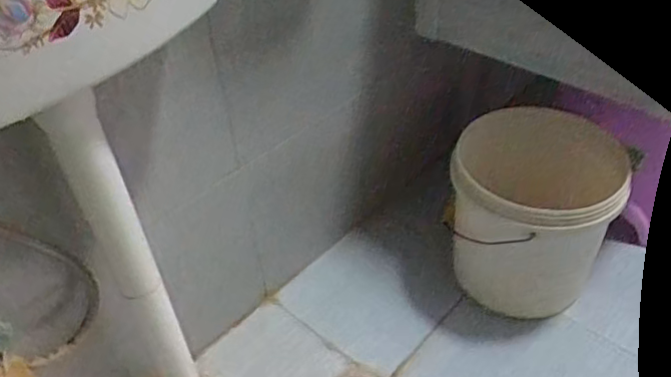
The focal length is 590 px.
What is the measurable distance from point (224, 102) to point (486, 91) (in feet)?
1.529

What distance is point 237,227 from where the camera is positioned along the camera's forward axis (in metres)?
0.989

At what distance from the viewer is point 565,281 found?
0.956 meters

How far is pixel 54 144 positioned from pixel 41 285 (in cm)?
21.0

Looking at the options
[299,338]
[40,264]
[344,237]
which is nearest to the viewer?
[40,264]

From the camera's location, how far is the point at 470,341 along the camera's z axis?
98.5 centimetres

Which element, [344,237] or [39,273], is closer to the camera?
[39,273]

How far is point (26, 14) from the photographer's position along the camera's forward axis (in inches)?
17.50

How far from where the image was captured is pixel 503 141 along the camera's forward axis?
998mm

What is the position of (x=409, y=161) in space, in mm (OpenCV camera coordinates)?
(135, -49, 1077)

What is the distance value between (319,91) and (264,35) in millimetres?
198

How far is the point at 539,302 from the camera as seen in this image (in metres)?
0.982

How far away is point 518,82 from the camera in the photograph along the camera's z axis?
3.370 feet

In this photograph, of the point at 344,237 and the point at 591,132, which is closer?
the point at 591,132

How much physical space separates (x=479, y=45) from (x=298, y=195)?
0.385m

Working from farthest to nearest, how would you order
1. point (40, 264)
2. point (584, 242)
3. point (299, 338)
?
1. point (299, 338)
2. point (584, 242)
3. point (40, 264)

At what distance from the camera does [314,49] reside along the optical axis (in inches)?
34.35

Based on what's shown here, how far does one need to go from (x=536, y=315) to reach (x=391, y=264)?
0.274m

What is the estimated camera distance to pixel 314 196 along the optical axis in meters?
1.033

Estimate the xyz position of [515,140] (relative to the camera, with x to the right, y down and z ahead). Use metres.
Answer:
(0.307, -0.081, 1.002)

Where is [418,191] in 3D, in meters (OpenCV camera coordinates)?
(0.162, 0.005, 1.153)

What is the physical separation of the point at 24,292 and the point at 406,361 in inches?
22.49
